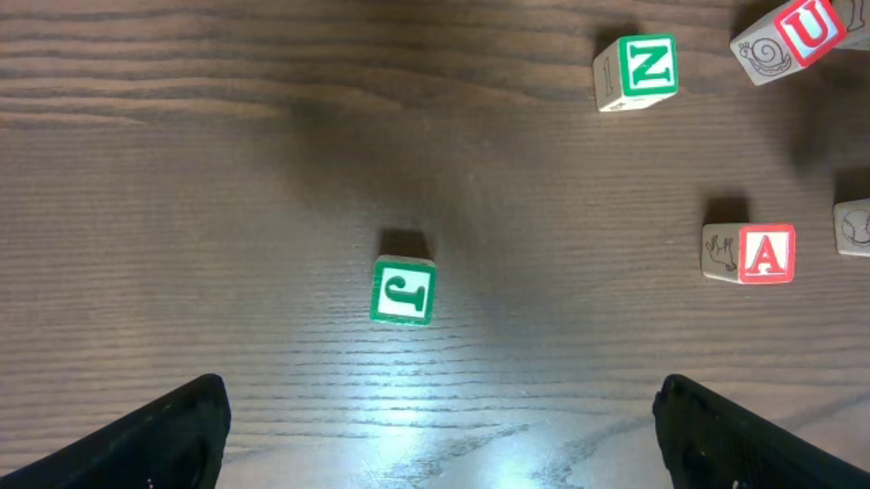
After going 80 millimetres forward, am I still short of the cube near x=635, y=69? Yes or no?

Yes

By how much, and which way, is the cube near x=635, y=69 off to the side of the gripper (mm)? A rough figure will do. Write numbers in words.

Right: ninety-six millimetres

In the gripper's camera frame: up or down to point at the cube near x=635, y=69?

Up

